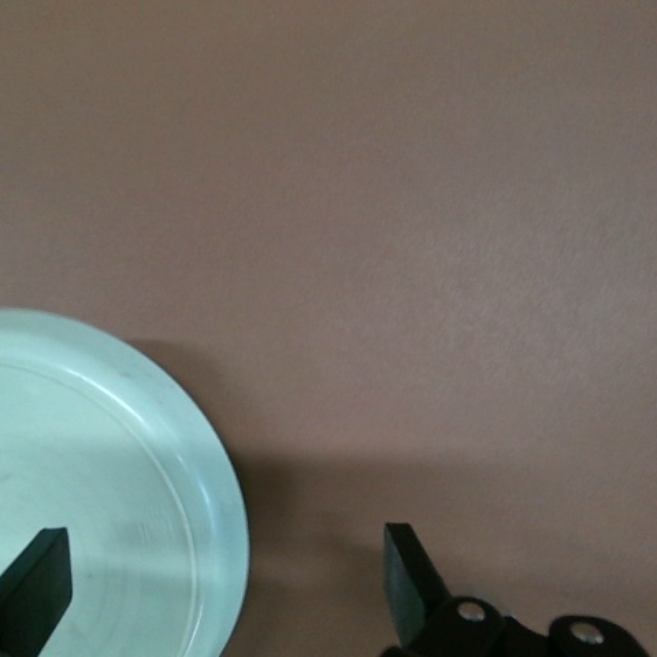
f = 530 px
How far does the green plate near <14, 467> sit from the gripper fingertips?
[a] 0.087 meters [b] 0.054 meters
a

